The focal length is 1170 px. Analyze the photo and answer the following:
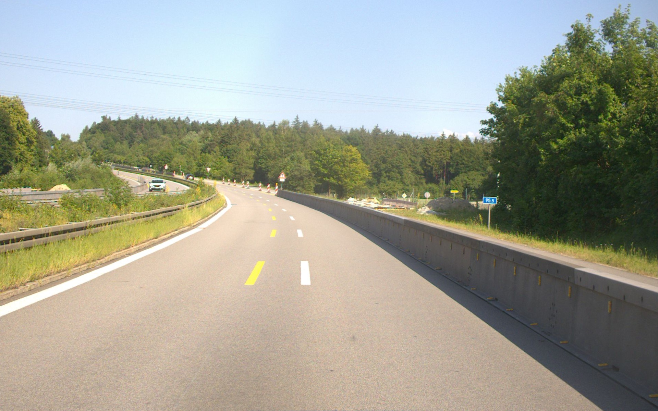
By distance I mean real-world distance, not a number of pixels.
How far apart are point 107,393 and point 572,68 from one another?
5153 cm

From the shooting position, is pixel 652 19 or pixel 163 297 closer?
pixel 163 297

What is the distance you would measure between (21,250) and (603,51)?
122ft

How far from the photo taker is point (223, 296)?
16281 millimetres

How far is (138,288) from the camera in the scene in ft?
56.8

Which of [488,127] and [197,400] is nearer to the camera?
[197,400]

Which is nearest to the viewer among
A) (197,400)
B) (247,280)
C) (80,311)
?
(197,400)

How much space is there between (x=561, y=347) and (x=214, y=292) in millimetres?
6816

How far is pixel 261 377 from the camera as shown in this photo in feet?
30.9

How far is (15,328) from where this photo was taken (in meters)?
12.4

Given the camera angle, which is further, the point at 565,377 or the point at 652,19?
the point at 652,19

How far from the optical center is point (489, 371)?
32.2 feet

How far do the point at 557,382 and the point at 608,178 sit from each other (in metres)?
36.5

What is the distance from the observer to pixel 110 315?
13.8 m

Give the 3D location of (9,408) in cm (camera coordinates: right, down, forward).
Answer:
(-218, 142, 806)

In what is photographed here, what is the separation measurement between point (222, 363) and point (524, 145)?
53750 mm

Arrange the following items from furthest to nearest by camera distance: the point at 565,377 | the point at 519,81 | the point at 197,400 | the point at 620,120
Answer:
the point at 519,81
the point at 620,120
the point at 565,377
the point at 197,400

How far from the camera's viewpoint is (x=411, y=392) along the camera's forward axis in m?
8.79

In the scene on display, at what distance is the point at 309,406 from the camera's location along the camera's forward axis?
8.22m

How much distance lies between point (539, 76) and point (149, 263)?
148ft

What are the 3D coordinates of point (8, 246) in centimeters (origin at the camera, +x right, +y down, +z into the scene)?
(-486, 69, 1794)

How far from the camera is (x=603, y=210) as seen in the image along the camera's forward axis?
159 feet

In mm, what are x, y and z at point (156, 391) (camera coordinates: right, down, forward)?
(-1273, 1410, 8779)
